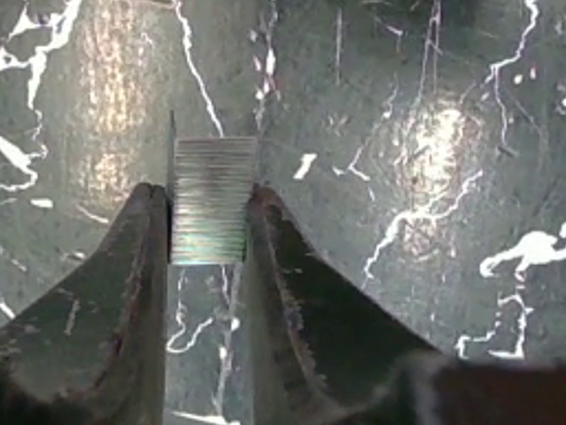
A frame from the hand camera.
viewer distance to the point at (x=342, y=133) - 22.4 centimetres.
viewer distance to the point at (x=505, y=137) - 21.8 centimetres.
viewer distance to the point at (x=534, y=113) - 21.4 centimetres.
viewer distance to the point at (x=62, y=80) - 22.9 centimetres.
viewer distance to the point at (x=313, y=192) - 23.3 centimetres.
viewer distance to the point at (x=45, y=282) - 26.0 centimetres.
